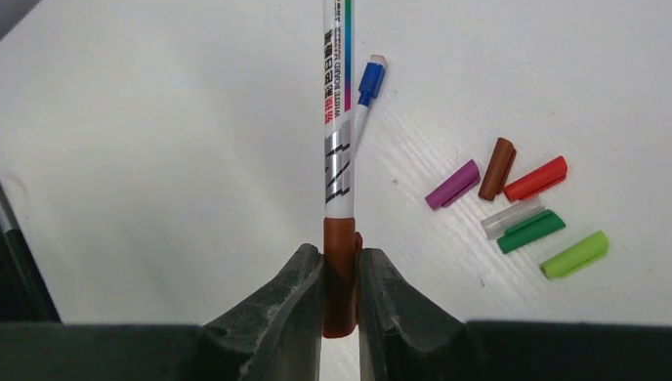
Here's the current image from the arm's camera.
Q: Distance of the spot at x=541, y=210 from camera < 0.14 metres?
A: No
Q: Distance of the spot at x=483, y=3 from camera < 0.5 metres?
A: Yes
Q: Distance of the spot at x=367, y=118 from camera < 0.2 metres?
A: No
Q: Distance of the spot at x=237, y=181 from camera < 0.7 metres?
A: Yes
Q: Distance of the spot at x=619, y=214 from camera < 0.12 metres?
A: No
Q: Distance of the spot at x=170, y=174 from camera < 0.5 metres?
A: Yes
